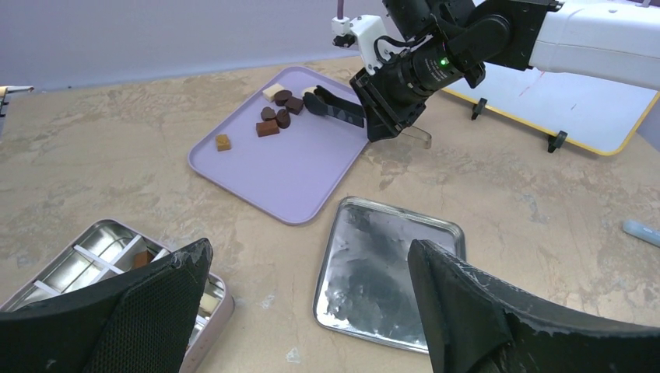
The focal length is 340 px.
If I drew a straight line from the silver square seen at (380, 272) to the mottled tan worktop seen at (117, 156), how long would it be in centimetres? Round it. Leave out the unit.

42

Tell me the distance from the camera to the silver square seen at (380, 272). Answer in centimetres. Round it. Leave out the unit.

44

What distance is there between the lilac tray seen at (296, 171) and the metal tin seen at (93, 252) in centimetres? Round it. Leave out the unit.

28

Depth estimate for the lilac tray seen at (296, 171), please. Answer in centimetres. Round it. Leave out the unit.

52

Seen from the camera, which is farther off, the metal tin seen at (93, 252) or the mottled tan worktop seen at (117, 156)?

mottled tan worktop

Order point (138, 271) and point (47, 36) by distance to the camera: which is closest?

point (138, 271)

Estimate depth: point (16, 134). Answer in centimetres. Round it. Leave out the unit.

50

